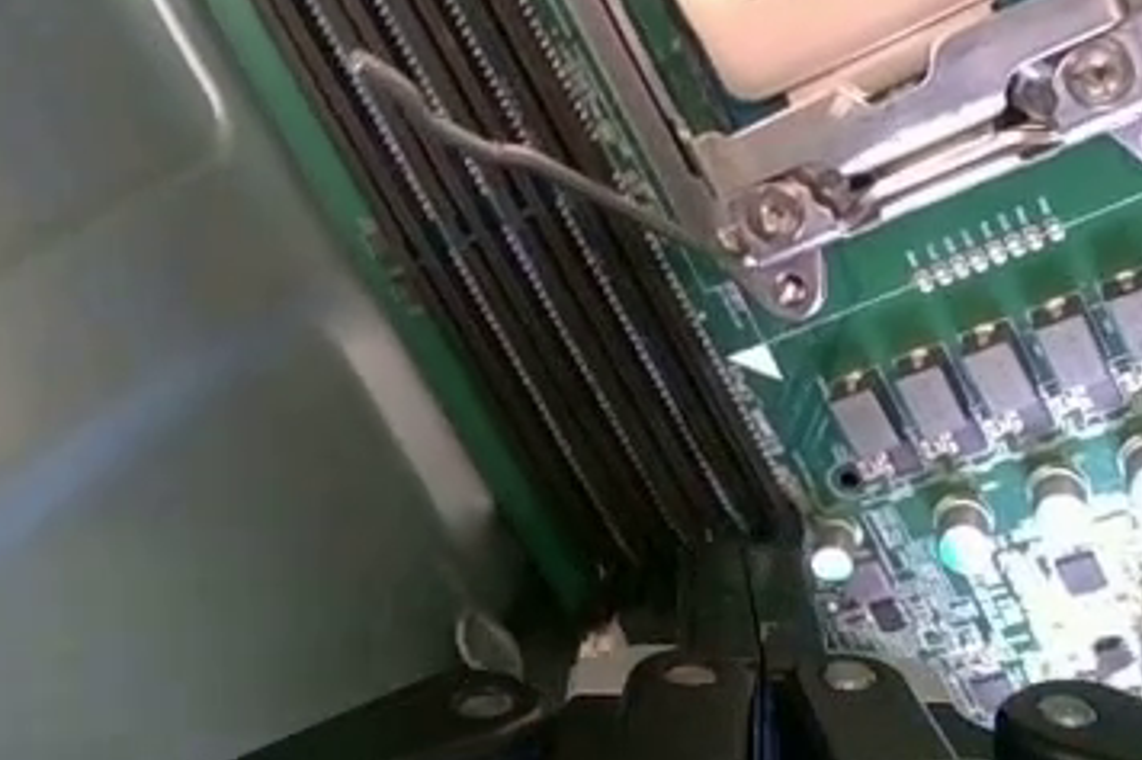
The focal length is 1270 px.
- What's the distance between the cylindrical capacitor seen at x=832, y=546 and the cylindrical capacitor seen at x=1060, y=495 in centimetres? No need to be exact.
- About 3 centimetres
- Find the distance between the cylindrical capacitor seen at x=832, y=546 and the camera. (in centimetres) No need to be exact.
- About 19 centimetres
